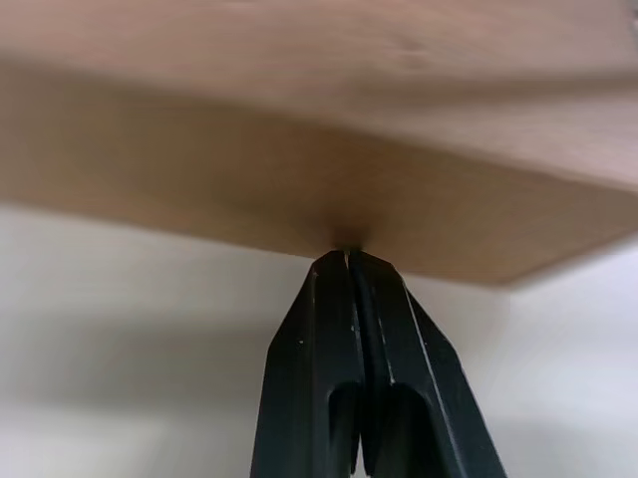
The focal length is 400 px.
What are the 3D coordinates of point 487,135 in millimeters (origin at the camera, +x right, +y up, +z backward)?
(26, 16, -60)

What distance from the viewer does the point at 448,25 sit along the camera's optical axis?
0.067m

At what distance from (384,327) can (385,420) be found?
1.4cm

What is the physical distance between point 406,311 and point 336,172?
0.088 ft

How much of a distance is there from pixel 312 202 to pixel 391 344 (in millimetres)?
30

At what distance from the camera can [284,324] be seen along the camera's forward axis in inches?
2.66

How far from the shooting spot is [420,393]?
0.056 meters

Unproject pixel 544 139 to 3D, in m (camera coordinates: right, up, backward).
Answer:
(0.036, 0.016, -0.062)

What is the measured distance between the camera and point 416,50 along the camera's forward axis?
6.5 centimetres

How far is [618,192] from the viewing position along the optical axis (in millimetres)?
63

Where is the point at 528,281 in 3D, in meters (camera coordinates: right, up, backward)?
(0.057, -0.011, -0.105)

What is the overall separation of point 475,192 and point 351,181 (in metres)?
0.021

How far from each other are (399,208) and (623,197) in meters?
0.037

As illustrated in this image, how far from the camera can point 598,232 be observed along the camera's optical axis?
77 millimetres

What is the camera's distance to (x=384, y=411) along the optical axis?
2.36 inches

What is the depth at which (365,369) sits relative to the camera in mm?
61

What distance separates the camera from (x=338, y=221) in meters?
0.083
